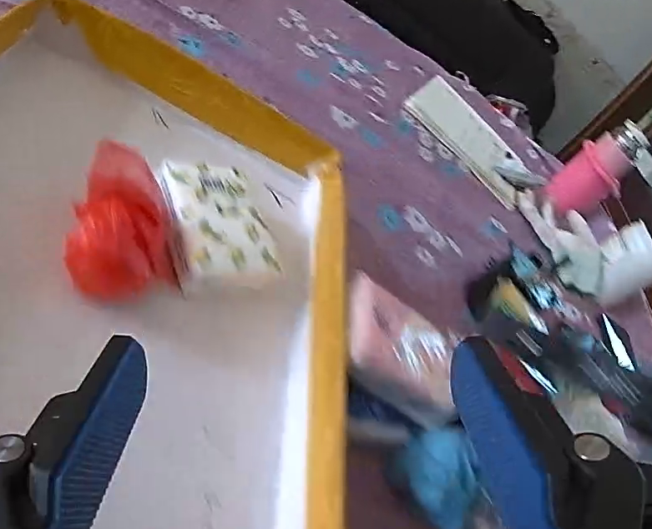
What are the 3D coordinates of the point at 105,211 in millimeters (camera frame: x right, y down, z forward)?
(-94, -21, 205)

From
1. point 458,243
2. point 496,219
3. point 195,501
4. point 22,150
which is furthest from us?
point 496,219

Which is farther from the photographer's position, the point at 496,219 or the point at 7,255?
the point at 496,219

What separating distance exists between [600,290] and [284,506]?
1.823 ft

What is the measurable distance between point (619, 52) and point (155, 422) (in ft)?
7.22

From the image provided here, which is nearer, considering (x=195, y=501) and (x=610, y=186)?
(x=195, y=501)

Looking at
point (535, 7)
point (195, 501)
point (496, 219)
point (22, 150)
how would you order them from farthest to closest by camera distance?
point (535, 7), point (496, 219), point (22, 150), point (195, 501)

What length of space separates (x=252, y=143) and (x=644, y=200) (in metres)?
1.44

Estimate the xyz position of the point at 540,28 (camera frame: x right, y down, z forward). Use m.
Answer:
(0.794, -0.831, 1.606)

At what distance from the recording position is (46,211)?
0.22 meters

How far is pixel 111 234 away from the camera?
203 millimetres

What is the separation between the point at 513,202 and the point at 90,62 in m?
0.52

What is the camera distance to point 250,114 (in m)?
0.33

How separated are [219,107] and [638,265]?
553mm

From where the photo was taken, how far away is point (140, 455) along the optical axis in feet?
0.62

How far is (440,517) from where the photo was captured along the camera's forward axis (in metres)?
0.24

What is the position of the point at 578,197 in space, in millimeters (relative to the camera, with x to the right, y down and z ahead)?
(391, -94, 719)

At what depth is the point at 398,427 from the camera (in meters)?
0.26

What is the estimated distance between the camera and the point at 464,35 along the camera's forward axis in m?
1.53

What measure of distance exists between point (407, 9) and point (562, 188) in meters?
1.00

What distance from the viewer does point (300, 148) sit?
0.34 metres

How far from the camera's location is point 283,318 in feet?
0.93

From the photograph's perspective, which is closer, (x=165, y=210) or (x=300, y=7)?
(x=165, y=210)
